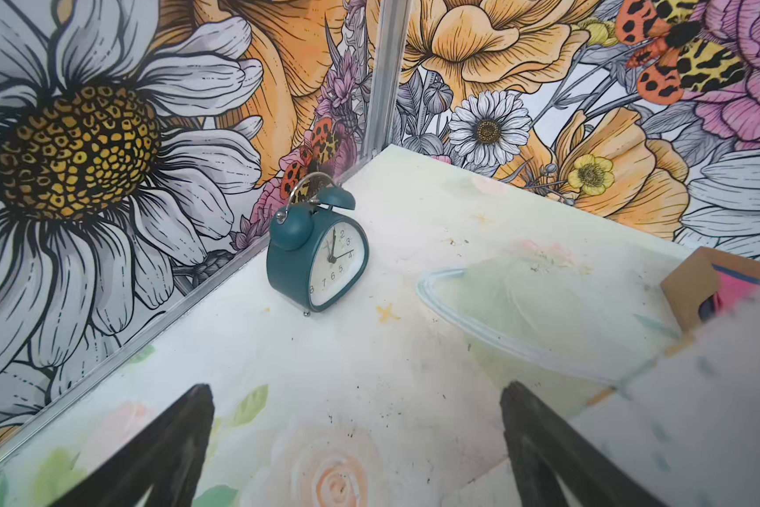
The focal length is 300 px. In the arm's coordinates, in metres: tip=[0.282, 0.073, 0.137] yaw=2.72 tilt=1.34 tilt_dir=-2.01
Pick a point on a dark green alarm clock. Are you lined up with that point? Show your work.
Dark green alarm clock: at (317, 255)
Spot straight below the gripper: (342, 498)
Offset right in the image ~ -0.028 m
Offset up in the image ~ 0.136 m
Image right, in the arm's axes = (cos(yaw), sin(yaw)) = (cos(2.72), sin(2.72)) = (-0.912, 0.409)
Image up, in the arm's axes = (-sin(yaw), cos(yaw)) = (-0.409, -0.912)
Move = offset right * image right + offset up * image up = -0.028 * (-0.912, 0.409) + 0.136 * (-0.409, -0.912) = (-0.030, -0.135) m
Goal = tip + move = (0.282, 0.073) + (-0.030, -0.135) = (0.252, -0.062) m
Distance to move = sqrt((-0.030)**2 + (-0.135)**2) = 0.138 m
Lined up (within 0.02 m)? 0.138 >= 0.02, so no
